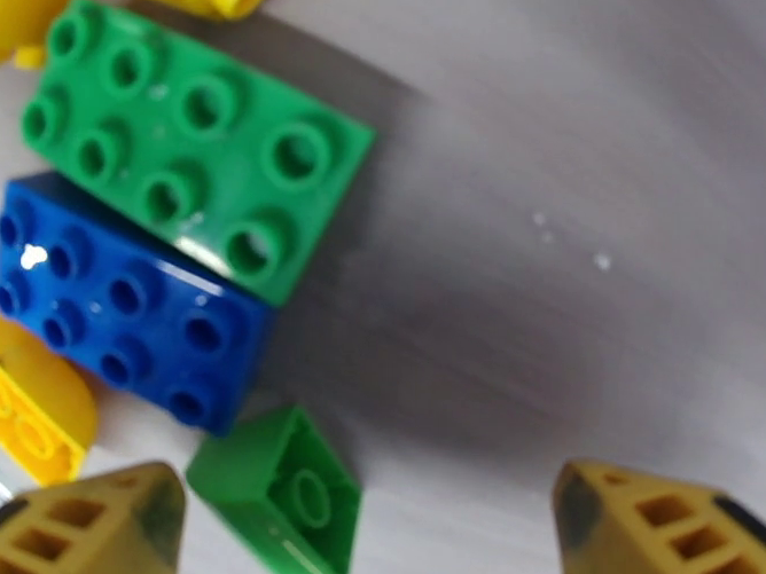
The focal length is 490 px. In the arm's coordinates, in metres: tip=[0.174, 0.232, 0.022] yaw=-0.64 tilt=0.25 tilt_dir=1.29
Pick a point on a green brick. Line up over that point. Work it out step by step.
Green brick: pixel (236, 167)
Going straight down, the gripper lands at: (392, 452)
Gap right in the image ~ -0.022 m
Gap up in the image ~ 0.065 m
Image right, in the arm's axes = (cos(yaw), sin(yaw)) = (cos(-0.64), sin(-0.64)) = (0.802, -0.597)
Image up, in the arm's axes = (-sin(yaw), cos(yaw)) = (0.597, 0.802)
Move = gap right * image right + gap up * image up = -0.022 * (0.802, -0.597) + 0.065 * (0.597, 0.802) = (0.021, 0.065) m
New position = tip + move = (0.174, 0.232) + (0.021, 0.065) = (0.195, 0.297) m
Distance to move = sqrt(0.021**2 + 0.065**2) = 0.068 m
Lined up to begin with (within 0.02 m)? 0.068 >= 0.02, so no
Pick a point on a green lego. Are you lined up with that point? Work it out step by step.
Green lego: pixel (290, 494)
Going straight down, the gripper lands at: (392, 452)
Gap right in the image ~ -0.019 m
Gap up in the image ~ 0.003 m
Image right, in the arm's axes = (cos(yaw), sin(yaw)) = (cos(-0.64), sin(-0.64)) = (0.802, -0.597)
Image up, in the arm's axes = (-sin(yaw), cos(yaw)) = (0.597, 0.802)
Move = gap right * image right + gap up * image up = -0.019 * (0.802, -0.597) + 0.003 * (0.597, 0.802) = (-0.013, 0.014) m
New position = tip + move = (0.174, 0.232) + (-0.013, 0.014) = (0.161, 0.246) m
Distance to move = sqrt((-0.013)**2 + 0.014**2) = 0.019 m
Lined up (within 0.02 m)? 0.019 < 0.02, so yes
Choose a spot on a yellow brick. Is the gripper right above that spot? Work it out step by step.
Yellow brick: pixel (23, 392)
Going straight down, the gripper lands at: (392, 452)
Gap right in the image ~ -0.084 m
Gap up in the image ~ 0.019 m
Image right, in the arm's axes = (cos(yaw), sin(yaw)) = (cos(-0.64), sin(-0.64)) = (0.802, -0.597)
Image up, in the arm's axes = (-sin(yaw), cos(yaw)) = (0.597, 0.802)
Move = gap right * image right + gap up * image up = -0.084 * (0.802, -0.597) + 0.019 * (0.597, 0.802) = (-0.056, 0.065) m
New position = tip + move = (0.174, 0.232) + (-0.056, 0.065) = (0.118, 0.297) m
Distance to move = sqrt((-0.056)**2 + 0.065**2) = 0.086 m
Lined up (within 0.02 m)? 0.086 >= 0.02, so no
